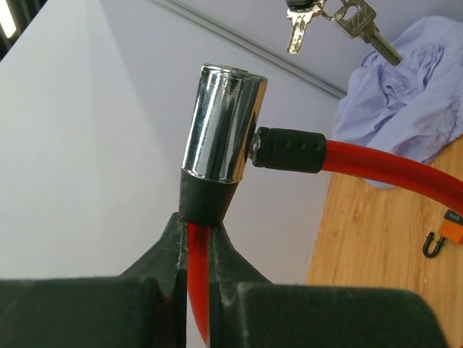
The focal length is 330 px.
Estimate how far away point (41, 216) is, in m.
0.73
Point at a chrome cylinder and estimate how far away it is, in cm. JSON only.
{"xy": [231, 88], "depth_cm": 10.8}
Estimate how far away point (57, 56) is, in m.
0.85
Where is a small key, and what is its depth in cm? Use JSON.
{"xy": [358, 26], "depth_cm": 15.8}
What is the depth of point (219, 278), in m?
0.08
